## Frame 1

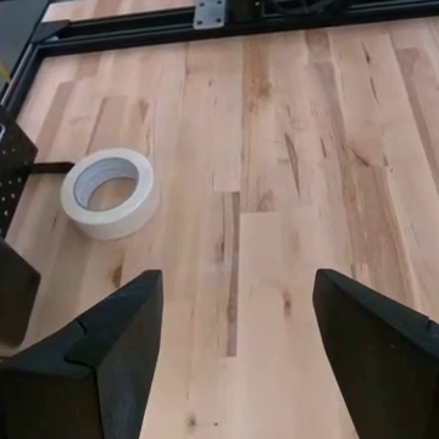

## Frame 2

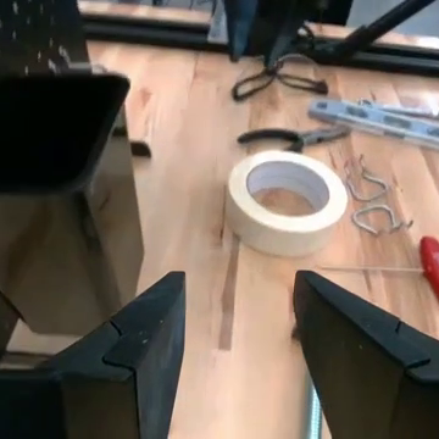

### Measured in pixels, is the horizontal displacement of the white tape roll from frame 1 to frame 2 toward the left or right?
right

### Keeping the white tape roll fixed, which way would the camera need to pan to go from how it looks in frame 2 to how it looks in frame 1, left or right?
right

